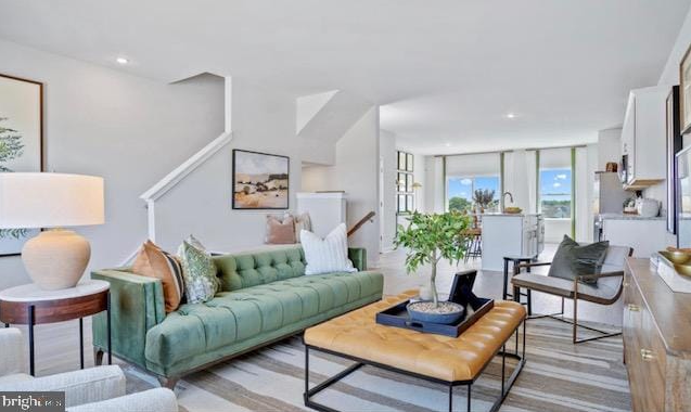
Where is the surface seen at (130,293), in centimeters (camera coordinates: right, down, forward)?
(-119, 48, 221)

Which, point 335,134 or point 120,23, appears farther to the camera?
point 335,134

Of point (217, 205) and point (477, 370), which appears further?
point (217, 205)

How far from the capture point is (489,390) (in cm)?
195

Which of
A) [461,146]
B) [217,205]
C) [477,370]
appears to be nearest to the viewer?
[477,370]

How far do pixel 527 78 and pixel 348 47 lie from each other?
8.08ft

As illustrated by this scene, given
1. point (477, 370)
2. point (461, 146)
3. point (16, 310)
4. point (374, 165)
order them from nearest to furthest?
point (477, 370) < point (16, 310) < point (374, 165) < point (461, 146)

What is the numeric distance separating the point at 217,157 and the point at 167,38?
5.10 ft

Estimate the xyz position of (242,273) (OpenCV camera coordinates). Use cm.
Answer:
(-80, 53, 310)

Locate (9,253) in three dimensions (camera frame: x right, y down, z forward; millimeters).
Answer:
(-3308, 464, 3915)

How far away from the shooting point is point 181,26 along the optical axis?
3.61 m

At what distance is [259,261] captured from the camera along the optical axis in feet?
10.8

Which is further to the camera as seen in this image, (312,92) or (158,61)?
(312,92)

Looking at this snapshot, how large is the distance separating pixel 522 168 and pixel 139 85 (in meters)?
9.58

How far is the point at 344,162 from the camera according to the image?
22.2 ft

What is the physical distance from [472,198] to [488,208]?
210cm

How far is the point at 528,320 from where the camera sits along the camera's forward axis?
3.43 m

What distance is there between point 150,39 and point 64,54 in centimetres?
118

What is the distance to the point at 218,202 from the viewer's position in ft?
16.7

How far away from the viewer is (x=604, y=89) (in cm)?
549

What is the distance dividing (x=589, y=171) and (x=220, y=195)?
31.0ft

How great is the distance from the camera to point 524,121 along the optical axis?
765 cm

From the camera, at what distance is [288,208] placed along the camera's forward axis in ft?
19.7
